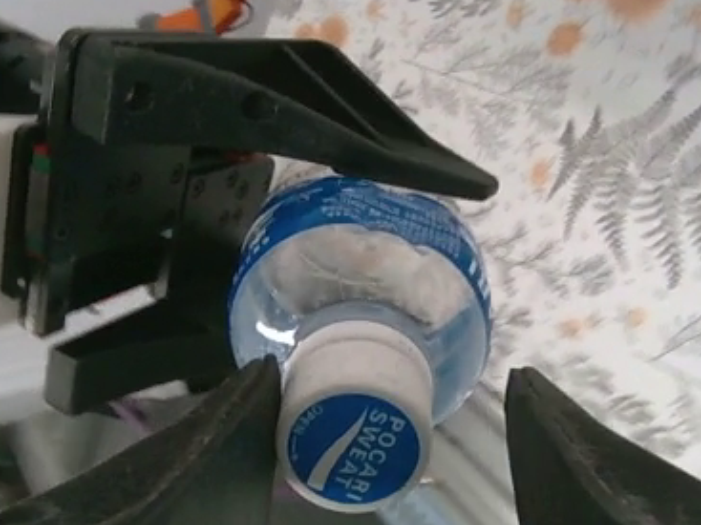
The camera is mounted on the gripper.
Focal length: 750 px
Question: Please work out how wide the blue label at pixel (354, 447) is.
A. 4.4 cm B. 14.3 cm C. 7.9 cm D. 2.5 cm
Answer: D

Question: What distance separates the blue label at pixel (354, 447) from the camera?
A. 13.8 cm B. 8.0 cm
Answer: A

